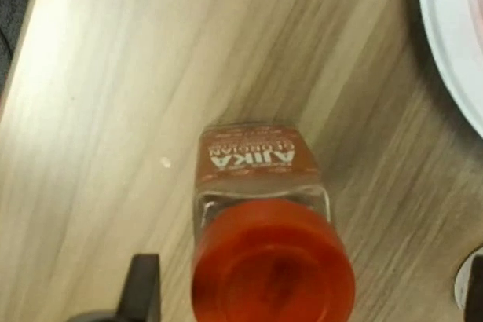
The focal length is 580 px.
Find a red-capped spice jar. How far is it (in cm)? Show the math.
Location: (272, 287)
Opposite edges: (196, 243), (342, 243)
Apparent size = 342 - 196 = 146 px
True size ≈ 3.8 cm
Distance from the camera = focal length · true size / apparent size = 580 · 3.8 / 146 = 15.1 cm
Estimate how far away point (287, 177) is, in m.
0.172
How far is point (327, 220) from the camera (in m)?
0.164
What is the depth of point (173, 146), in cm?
24.7
